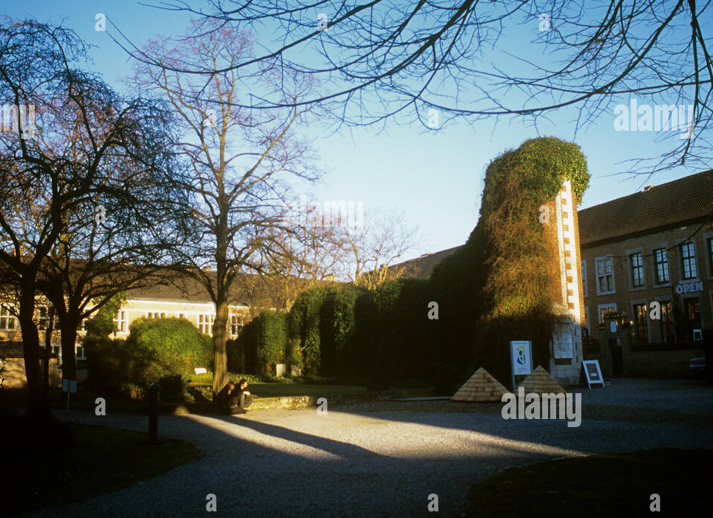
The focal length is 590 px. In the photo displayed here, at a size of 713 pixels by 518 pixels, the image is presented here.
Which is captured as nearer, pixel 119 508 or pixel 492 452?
pixel 119 508

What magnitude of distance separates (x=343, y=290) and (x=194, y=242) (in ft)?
45.1

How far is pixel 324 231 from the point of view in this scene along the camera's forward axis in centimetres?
2027

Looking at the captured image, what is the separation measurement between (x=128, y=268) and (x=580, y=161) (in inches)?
679

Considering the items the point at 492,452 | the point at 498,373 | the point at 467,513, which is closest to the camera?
the point at 467,513

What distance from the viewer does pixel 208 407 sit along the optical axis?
669 inches

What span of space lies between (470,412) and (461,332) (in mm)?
8144

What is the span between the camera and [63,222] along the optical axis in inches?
447

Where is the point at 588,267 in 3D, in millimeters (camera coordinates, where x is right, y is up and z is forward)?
(17941, -623, 47079)

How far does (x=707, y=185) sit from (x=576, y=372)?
20.7 m

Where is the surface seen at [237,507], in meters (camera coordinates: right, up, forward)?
(-1.21, -2.50, 5.95)

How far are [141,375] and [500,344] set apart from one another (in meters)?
12.9

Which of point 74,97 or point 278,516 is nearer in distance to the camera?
point 278,516

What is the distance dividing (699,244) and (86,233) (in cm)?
3730

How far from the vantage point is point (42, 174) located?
10526 millimetres

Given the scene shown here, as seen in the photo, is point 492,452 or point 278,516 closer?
point 278,516

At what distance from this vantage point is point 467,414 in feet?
49.2

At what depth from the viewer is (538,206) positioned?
22103 millimetres

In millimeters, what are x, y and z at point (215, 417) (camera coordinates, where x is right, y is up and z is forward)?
(-3664, -4130, 15261)

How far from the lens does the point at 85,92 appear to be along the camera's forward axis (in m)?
11.3

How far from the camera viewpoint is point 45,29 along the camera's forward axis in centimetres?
1064

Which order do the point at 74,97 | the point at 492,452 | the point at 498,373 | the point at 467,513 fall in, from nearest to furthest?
the point at 467,513 < the point at 492,452 < the point at 74,97 < the point at 498,373

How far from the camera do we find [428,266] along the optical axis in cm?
6646
